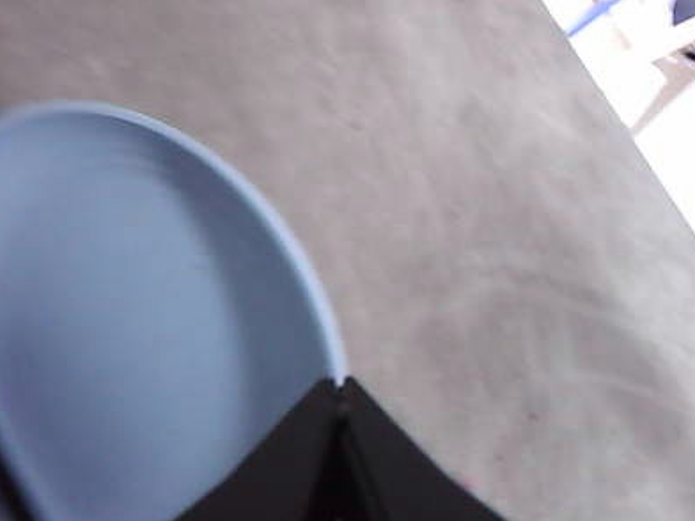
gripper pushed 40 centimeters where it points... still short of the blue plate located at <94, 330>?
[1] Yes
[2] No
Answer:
[2]
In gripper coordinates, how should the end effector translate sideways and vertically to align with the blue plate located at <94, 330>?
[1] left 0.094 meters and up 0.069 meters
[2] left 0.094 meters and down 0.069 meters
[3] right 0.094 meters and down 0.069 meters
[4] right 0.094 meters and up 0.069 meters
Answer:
[2]
